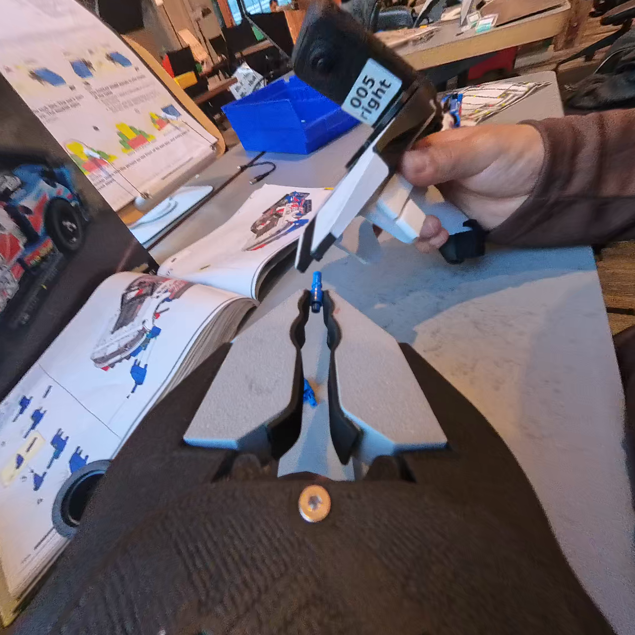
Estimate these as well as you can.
Operator: Of the grey table at x=498, y=343 and the blue bin at x=288, y=116, which is a longer way from the camera?
Options: the grey table | the blue bin
Robot: the blue bin
Operator: Tell me by how much the spot at x=271, y=179 is farther from the camera than the small blue pin at x=316, y=280.
Options: 24 centimetres | 38 centimetres | 62 centimetres | 15 centimetres
Robot: 38 centimetres
Operator: I want to know how far the spot at x=514, y=166 is from the camera.
Options: 8 centimetres | 18 centimetres | 5 centimetres | 12 centimetres
Robot: 18 centimetres
Operator: Verify: the spot at x=236, y=268 has smaller depth from the camera than the spot at x=581, y=60.
Options: No | Yes
Robot: Yes
